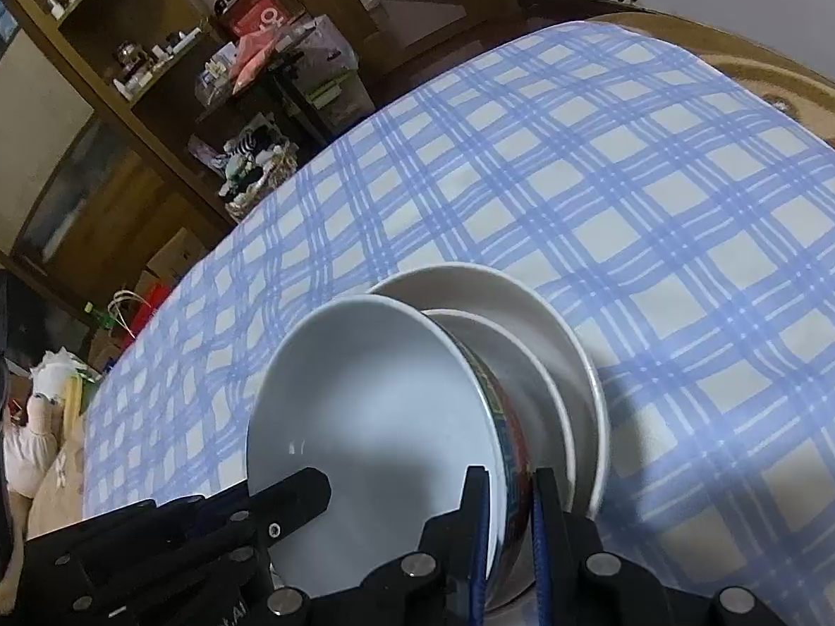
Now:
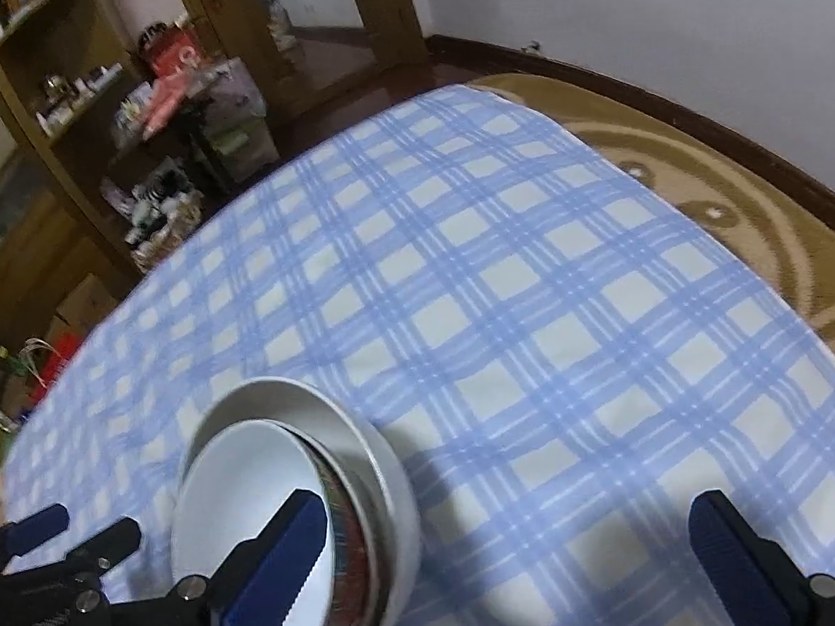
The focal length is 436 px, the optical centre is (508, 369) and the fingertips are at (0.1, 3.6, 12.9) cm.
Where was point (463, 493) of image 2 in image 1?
[649, 414]
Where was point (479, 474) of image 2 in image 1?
[666, 394]
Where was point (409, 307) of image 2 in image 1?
[569, 220]
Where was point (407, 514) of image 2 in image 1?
[602, 432]
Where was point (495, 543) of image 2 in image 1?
[685, 471]
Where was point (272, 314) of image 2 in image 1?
[404, 233]
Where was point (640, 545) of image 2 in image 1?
[830, 480]
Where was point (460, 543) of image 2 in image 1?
[645, 471]
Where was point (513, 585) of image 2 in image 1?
[703, 519]
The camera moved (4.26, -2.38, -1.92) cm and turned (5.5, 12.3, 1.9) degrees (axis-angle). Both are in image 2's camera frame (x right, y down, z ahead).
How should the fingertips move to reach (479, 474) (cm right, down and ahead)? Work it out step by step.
Same point in image 1: (666, 394)
Lens distortion: too large to triangulate
Depth ≈ 20.5 cm
Right of the camera ≈ -1.4 cm
Down from the camera ≈ 5.1 cm
From the fingertips = (right, down, depth) - fingertips = (-1.4, 5.1, 20.5) - (0.1, 3.6, 12.9) = (-1.5, 1.5, 7.6) cm
Between the fingers? no
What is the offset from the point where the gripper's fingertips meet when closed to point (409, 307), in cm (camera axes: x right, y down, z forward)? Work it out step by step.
Same point in image 1: (569, 220)
Lens distortion: too large to triangulate
Depth ≈ 26.9 cm
Right of the camera ≈ -6.3 cm
Down from the camera ≈ -3.9 cm
From the fingertips = (right, down, depth) - fingertips = (-6.3, -3.9, 26.9) - (0.1, 3.6, 12.9) = (-6.4, -7.5, 14.0) cm
Between the fingers? no
